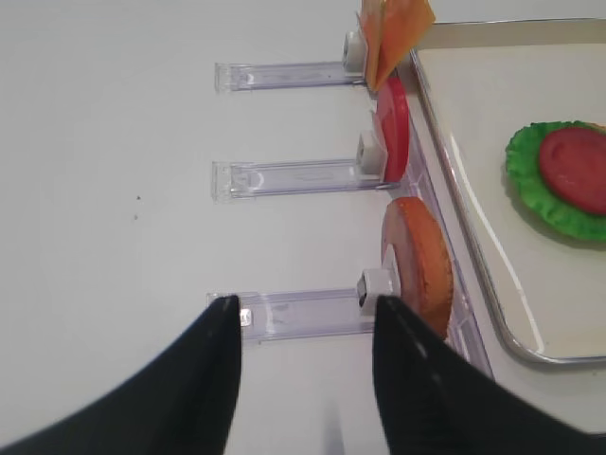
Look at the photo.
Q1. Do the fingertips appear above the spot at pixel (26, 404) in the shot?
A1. yes

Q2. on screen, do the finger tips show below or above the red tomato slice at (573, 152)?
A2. below

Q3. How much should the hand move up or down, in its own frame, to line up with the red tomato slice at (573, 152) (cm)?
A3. down by 2.7

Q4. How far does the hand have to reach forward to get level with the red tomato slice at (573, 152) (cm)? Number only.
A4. 26.3

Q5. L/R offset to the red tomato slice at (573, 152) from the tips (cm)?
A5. right by 21.9

